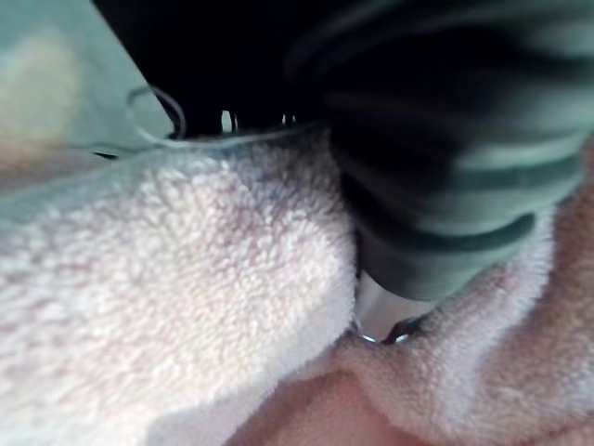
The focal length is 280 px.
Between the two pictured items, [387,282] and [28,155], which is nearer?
[387,282]

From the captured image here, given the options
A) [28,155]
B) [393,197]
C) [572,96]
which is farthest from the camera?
[28,155]

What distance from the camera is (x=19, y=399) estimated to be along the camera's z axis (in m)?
0.058

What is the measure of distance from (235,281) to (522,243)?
0.234ft

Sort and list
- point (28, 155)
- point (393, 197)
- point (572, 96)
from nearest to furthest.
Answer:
point (572, 96) → point (393, 197) → point (28, 155)

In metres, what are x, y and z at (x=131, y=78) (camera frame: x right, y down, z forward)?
(-0.062, -0.055, 0.101)

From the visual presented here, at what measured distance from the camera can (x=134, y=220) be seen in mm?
67

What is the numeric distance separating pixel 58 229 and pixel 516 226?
0.340 feet

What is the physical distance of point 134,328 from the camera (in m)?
0.068

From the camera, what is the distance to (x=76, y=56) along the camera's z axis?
94 millimetres

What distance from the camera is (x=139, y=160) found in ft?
0.213

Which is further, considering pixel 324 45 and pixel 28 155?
pixel 28 155

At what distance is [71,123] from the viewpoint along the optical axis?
100 mm

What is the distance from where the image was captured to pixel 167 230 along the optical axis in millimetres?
70

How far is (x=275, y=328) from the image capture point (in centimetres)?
7.1

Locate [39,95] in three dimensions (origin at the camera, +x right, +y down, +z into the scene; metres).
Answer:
(-0.090, -0.046, 0.094)

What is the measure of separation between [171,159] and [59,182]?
0.023m

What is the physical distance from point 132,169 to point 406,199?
6.3 centimetres

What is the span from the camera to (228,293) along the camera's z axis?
0.237ft

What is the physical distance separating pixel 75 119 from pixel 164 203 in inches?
2.63

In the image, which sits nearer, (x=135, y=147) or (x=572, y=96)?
(x=572, y=96)

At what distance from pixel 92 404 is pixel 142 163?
0.193 feet

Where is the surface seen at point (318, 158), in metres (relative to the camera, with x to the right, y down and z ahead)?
(0.003, -0.018, 0.071)
